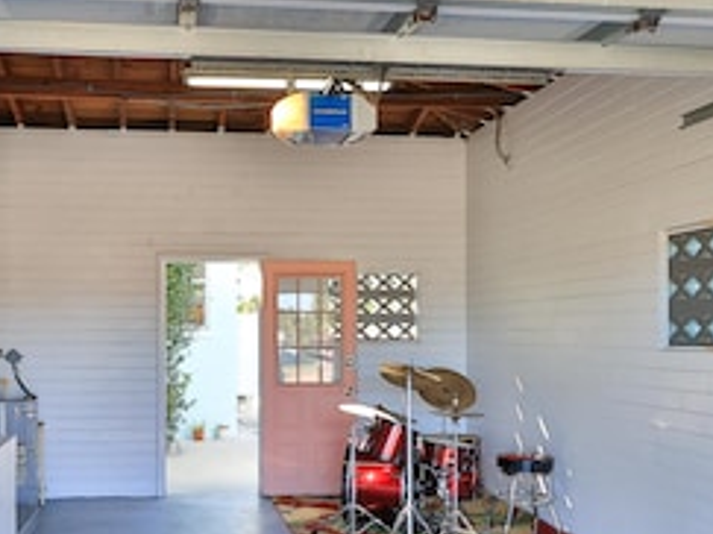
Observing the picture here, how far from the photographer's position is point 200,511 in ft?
23.6

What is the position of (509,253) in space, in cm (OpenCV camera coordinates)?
(120, -9, 753)

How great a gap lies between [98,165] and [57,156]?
14.0 inches

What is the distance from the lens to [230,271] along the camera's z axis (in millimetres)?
13151

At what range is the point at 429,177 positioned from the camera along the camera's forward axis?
8.54m

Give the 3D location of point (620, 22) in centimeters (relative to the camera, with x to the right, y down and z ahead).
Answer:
(96, -90, 357)

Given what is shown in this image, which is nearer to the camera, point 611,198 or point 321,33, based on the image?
point 321,33

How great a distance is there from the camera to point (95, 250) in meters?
7.79

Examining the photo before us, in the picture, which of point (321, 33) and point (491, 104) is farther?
point (491, 104)

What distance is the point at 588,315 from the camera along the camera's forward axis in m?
6.13

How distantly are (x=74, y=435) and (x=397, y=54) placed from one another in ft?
17.2

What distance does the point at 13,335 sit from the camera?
25.0ft

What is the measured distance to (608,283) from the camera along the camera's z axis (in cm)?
585

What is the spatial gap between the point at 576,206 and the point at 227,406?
7.24 metres

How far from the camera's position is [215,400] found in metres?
12.3

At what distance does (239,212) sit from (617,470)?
397 centimetres

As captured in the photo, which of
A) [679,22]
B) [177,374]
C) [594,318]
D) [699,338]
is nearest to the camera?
[679,22]

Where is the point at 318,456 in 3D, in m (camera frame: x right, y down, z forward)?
(-0.35, 1.69, 8.01)

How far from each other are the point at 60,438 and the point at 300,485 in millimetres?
2145

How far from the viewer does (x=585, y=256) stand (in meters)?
6.18

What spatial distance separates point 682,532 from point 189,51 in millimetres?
3600

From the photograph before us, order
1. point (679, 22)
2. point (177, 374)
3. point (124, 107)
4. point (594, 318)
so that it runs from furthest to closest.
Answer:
point (177, 374), point (124, 107), point (594, 318), point (679, 22)

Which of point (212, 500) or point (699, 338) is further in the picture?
point (212, 500)
